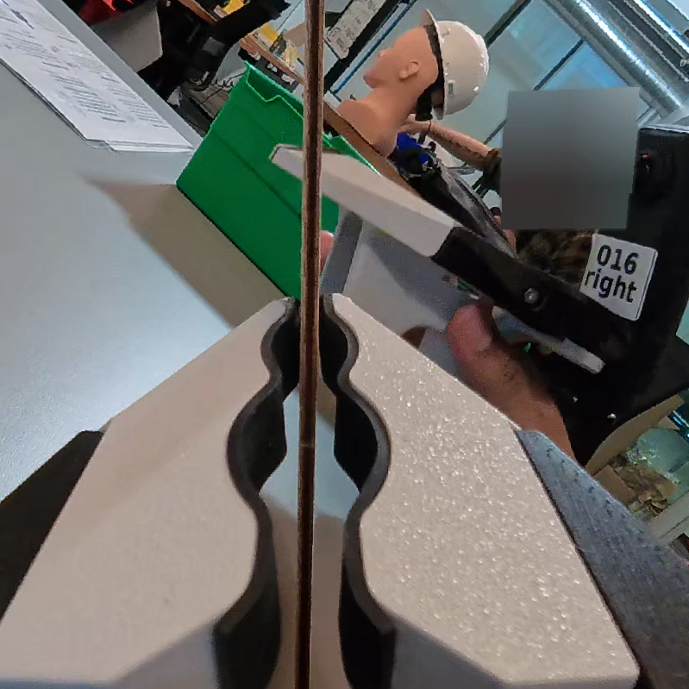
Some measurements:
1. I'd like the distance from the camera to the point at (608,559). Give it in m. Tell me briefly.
I'd say 0.077 m.
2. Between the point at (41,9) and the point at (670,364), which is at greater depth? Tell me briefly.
The point at (670,364) is the more distant one.
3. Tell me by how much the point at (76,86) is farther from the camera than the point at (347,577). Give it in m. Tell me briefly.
The point at (76,86) is farther by 0.448 m.
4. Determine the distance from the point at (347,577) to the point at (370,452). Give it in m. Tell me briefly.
Roughly 0.025 m in a straight line.
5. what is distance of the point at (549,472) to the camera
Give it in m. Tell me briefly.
Roughly 0.089 m.
